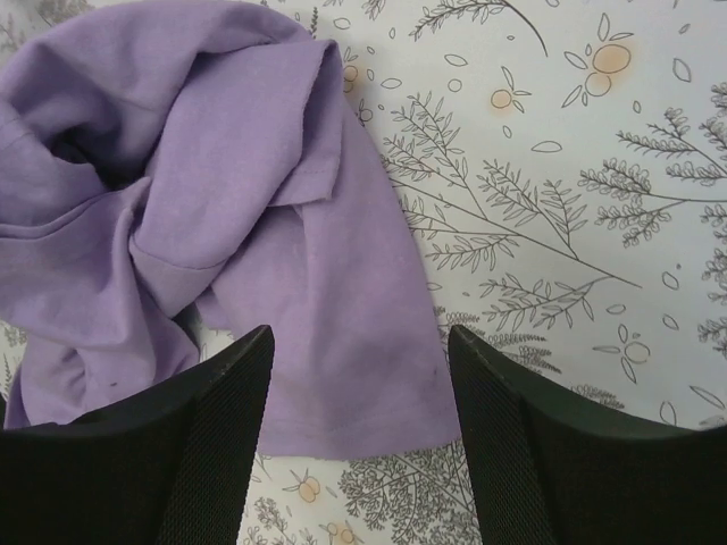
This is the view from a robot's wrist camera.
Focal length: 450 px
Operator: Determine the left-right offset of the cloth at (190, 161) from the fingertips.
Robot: 0.077 m to the left
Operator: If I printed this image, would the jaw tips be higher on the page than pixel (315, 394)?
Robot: yes
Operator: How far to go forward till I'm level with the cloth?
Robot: approx. 0.086 m
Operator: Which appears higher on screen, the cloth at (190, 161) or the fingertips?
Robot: the cloth at (190, 161)
